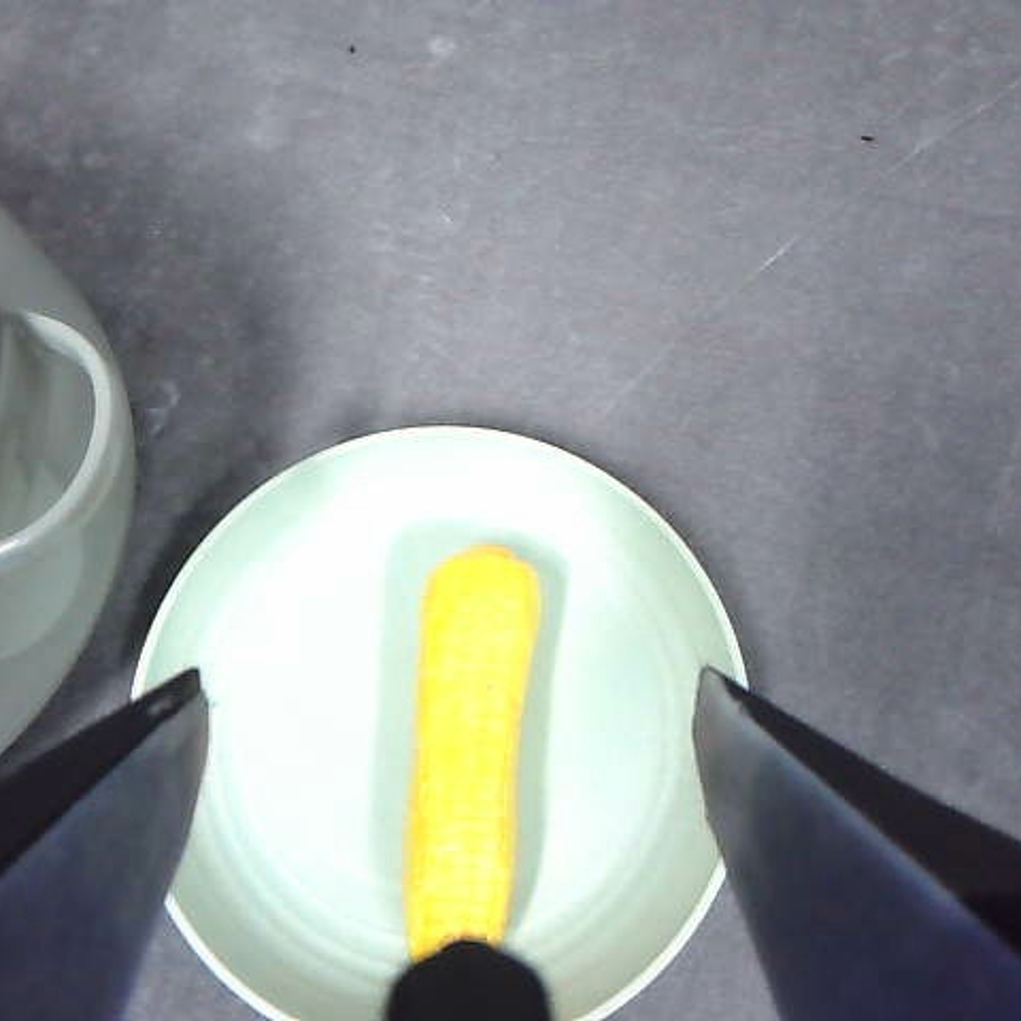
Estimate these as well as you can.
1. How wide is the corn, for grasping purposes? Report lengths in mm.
Approx. 30 millimeters.
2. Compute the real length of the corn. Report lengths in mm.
Approx. 120 millimeters.
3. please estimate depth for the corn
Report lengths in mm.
Approx. 302 millimeters.
